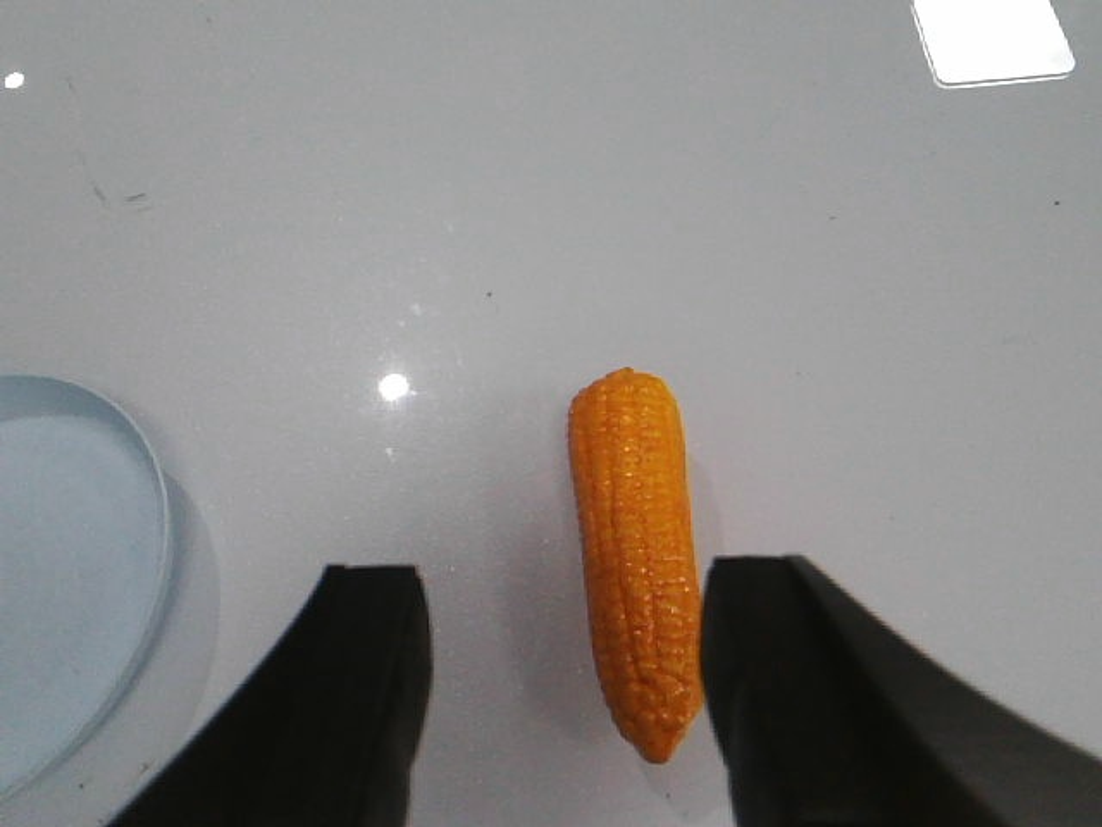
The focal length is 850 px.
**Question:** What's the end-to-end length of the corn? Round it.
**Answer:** 5 in

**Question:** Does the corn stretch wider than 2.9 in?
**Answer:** no

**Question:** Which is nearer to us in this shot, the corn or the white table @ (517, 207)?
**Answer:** the corn

